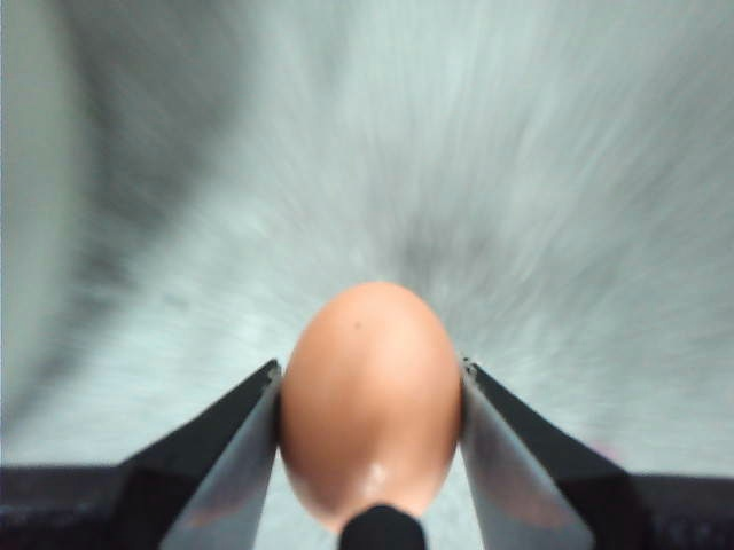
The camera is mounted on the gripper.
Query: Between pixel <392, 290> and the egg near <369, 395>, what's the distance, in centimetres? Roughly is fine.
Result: 3 cm
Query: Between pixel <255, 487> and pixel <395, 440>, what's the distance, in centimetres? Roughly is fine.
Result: 3 cm
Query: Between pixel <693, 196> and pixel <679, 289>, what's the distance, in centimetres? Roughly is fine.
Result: 3 cm
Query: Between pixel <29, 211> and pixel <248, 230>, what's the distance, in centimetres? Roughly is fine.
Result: 7 cm
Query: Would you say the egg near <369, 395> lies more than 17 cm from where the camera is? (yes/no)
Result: No
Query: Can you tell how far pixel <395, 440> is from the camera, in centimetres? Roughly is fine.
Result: 10 cm
